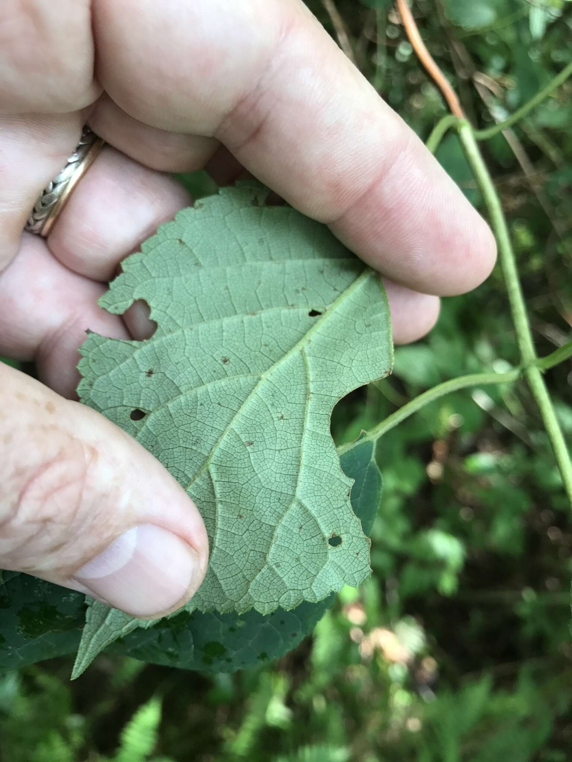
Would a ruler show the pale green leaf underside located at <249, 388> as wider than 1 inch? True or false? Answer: true
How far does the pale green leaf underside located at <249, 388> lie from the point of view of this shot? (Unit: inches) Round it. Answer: 4 inches
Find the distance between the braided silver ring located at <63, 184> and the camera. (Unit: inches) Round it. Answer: 5 inches
